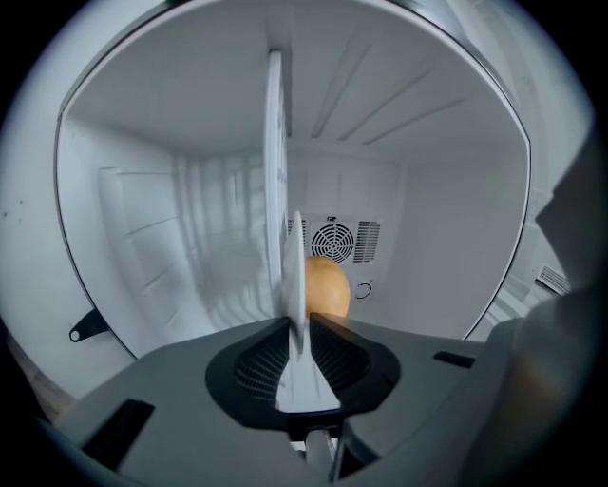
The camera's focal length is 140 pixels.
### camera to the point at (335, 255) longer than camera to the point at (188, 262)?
yes

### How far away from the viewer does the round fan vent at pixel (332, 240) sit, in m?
0.253 m

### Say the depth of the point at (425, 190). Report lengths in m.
0.181 m

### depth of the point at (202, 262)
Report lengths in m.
0.227 m

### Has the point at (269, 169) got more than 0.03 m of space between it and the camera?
yes

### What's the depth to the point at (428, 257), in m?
0.182 m

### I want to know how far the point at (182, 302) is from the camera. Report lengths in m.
0.170 m

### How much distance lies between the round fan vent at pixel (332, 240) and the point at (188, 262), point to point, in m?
0.247 m

